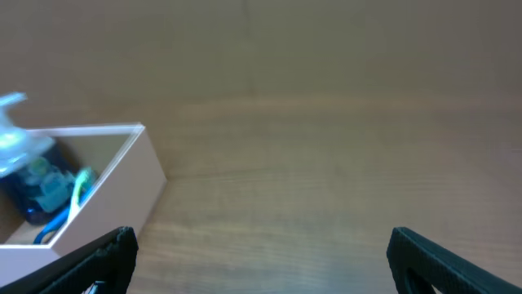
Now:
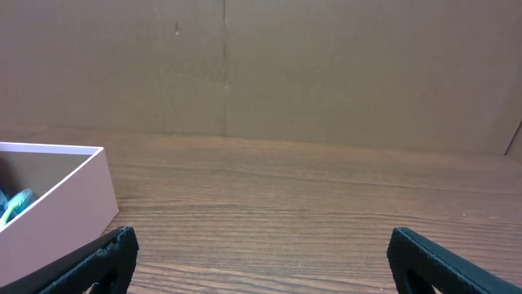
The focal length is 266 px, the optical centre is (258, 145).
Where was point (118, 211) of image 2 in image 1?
[166, 181]
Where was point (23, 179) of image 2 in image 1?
[82, 158]
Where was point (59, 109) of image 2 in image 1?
[96, 85]
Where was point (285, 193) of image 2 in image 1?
[320, 152]
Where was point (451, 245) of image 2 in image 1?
[496, 198]
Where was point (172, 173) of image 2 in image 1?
[209, 140]
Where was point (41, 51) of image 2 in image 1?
[70, 30]
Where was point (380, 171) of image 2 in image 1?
[419, 123]
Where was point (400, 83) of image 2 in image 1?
[445, 21]
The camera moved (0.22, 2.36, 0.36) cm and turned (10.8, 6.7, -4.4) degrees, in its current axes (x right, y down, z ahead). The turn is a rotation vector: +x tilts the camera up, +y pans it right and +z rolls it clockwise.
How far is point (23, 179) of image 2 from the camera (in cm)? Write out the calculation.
Same point in image 1: (82, 158)
Lens distortion: small
Without the rotation = (82, 158) rotated by (-10.8, -6.7, 4.4) degrees = (26, 196)
Parallax in y = 196 - 179 = 17 px
Pixels from centre = 196 - 145 = 51 px
Depth = (focal length * move down - pixels from centre * move ahead) / parallax = (266 * 2.36 - 51 * 0.36) / 17 = (627.76 - 18.36) / 17 = 609.4 / 17 = 35.8 cm
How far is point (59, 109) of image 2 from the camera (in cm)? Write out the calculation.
Same point in image 1: (96, 85)
Lens distortion: small
Without the rotation = (96, 85) rotated by (-10.8, -6.7, 4.4) degrees = (59, 119)
Parallax in y = 119 - 109 = 10 px
Pixels from centre = 119 - 145 = -26 px
Depth = (focal length * move down - pixels from centre * move ahead) / parallax = (266 * 2.36 - (-26) * 0.36) / 10 = (627.76 - (-9.36)) / 10 = 637.12 / 10 = 63.7 cm
